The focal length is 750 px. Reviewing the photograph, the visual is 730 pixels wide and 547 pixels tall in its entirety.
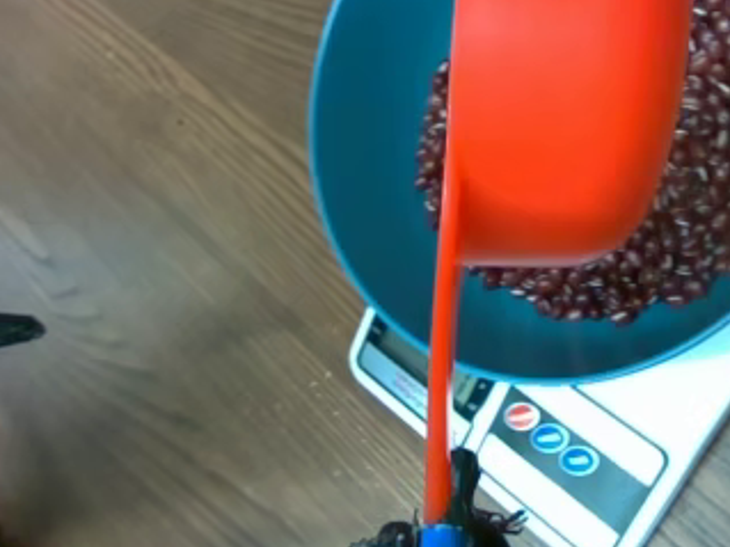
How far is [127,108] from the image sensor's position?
0.49m

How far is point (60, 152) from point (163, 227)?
0.13m

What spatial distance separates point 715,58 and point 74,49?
445 millimetres

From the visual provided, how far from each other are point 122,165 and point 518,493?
0.33 meters

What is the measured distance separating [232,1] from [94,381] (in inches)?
9.80

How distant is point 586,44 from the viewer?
3.86 inches

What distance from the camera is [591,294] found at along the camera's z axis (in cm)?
23.9

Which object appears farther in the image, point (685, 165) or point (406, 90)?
point (406, 90)

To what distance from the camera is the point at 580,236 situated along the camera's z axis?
0.359ft

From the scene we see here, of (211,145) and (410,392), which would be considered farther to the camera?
(211,145)

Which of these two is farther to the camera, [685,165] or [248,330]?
[248,330]

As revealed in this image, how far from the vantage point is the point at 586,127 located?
0.10 metres

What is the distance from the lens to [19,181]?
0.57 m

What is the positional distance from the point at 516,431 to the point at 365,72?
5.83 inches

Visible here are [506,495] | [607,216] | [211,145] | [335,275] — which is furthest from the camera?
[211,145]

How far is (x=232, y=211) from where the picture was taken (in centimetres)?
42.6

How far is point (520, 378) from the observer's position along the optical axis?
198 millimetres

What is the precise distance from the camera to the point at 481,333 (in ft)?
0.77

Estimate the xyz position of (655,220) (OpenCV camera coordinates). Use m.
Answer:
(0.092, -0.017, 0.226)

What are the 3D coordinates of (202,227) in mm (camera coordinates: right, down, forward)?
(-91, -26, 441)

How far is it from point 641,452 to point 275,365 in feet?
0.67

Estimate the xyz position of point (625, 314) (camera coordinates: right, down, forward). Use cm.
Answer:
(8.4, 1.3, 23.1)

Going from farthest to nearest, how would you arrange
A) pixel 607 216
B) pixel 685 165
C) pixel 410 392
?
1. pixel 410 392
2. pixel 685 165
3. pixel 607 216
